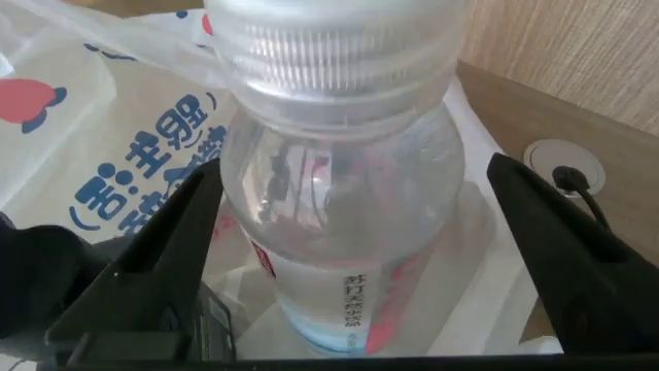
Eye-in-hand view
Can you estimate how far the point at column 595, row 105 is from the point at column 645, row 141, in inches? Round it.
2 inches
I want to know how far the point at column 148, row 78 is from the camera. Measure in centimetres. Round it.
20 centimetres
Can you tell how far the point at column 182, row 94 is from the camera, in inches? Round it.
8 inches
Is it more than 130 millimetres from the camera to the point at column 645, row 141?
yes
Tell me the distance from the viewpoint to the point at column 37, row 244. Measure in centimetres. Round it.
8 centimetres
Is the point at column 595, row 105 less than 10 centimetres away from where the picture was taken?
no
